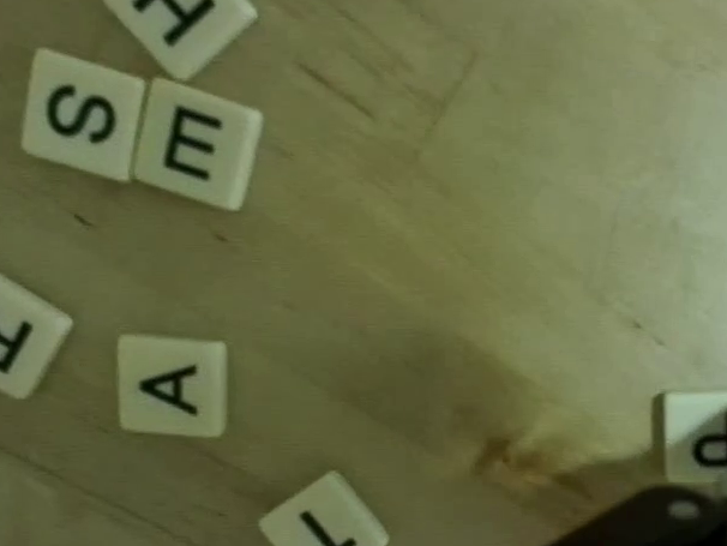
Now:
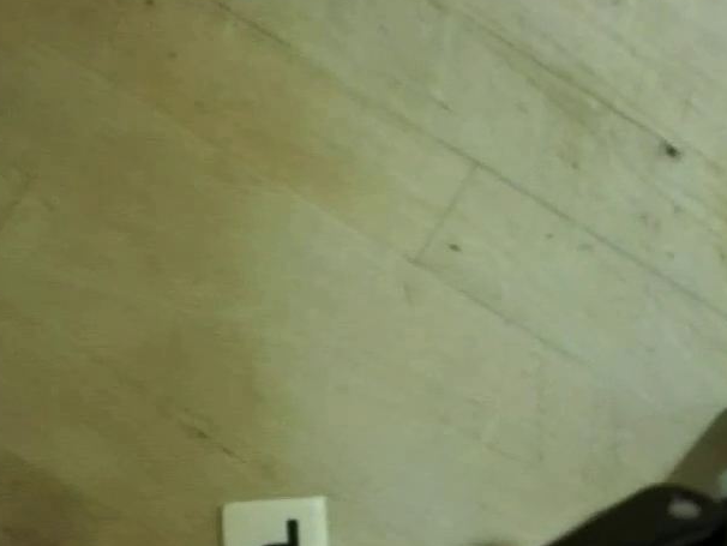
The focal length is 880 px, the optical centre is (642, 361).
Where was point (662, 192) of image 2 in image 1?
out of view
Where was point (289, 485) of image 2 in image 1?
[718, 377]
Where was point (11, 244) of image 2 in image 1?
[457, 125]
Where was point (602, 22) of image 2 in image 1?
out of view
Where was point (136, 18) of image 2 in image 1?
out of view
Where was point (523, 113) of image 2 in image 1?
out of view
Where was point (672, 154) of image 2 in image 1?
out of view
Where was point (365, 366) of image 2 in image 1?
out of view
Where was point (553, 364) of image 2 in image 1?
out of view
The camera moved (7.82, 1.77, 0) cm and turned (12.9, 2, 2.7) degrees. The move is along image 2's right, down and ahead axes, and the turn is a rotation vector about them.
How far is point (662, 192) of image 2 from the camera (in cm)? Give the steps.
Match in image 1: out of view, so can't triangulate
Depth by eye ≈ 17.6 cm
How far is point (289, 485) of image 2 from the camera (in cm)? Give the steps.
Match in image 1: (718, 377)
Lens distortion: small
Without the rotation = (718, 377) rotated by (-12.9, -2, -2.7) degrees = (694, 576)
Disparity in x = 694 - 289 = 405 px
Pixels from centre = 694 - 642 = 52 px
Depth = (focal length * move right - pixels from centre * move ahead) / disparity = (880 * 7.82 - 52 * 0) / 405 = (6881.6 - 0) / 405 = 6881.6 / 405 = 17.0 cm
